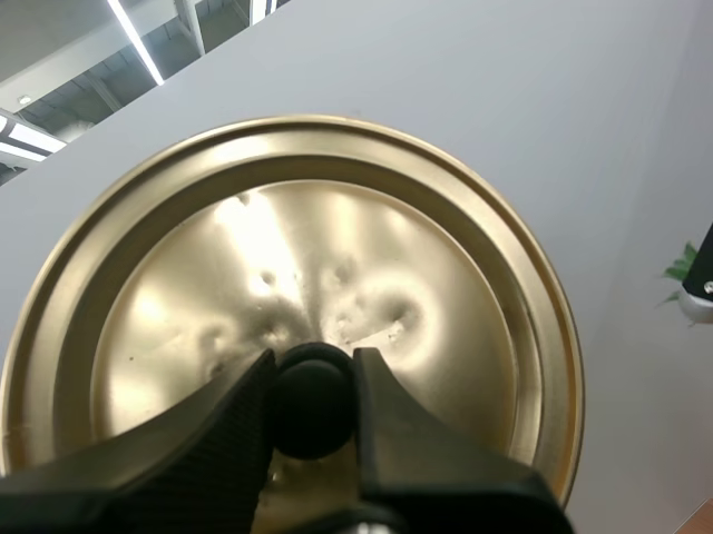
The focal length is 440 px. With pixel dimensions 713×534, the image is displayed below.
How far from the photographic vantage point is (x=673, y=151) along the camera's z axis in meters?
0.502

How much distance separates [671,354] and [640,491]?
0.185 metres

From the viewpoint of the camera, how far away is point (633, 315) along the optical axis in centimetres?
51.6

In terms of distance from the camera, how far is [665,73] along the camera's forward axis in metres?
0.487

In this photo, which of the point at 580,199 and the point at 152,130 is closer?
the point at 152,130

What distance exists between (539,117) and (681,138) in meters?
0.196

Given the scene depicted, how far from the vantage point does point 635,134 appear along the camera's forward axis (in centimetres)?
48.5

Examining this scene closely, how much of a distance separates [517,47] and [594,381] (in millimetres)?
387

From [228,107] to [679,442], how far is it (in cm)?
67.4

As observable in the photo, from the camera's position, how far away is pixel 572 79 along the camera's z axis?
456 millimetres

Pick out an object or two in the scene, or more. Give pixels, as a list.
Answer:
- lid [334, 245]

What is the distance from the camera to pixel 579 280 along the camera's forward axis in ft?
1.603

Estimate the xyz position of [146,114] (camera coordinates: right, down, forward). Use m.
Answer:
(-0.178, -0.124, 0.351)

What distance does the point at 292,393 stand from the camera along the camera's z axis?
0.117 m

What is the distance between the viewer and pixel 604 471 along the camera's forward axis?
53.7cm

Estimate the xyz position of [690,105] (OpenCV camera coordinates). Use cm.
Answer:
(38.1, -18.8, 50.1)

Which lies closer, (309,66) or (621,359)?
(309,66)

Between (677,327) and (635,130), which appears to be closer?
(635,130)
